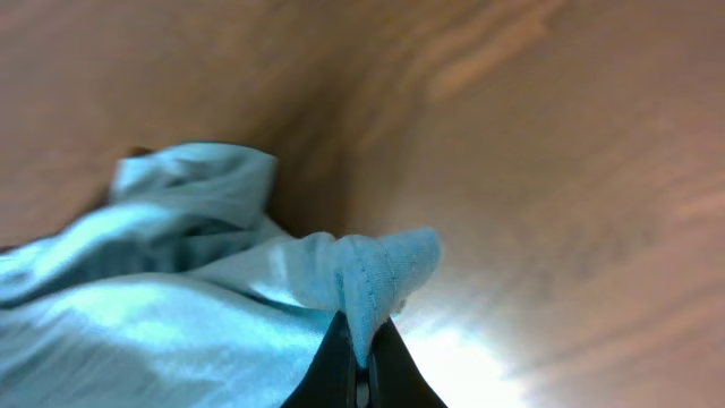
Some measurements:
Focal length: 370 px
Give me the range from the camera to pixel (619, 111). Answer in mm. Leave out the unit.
265
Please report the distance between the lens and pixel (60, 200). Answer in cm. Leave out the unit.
30.1
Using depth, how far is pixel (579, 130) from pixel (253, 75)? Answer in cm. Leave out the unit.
24.6
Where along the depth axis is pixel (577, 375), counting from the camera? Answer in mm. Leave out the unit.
293
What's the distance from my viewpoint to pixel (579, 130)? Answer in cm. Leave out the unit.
26.8
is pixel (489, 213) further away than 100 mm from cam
yes
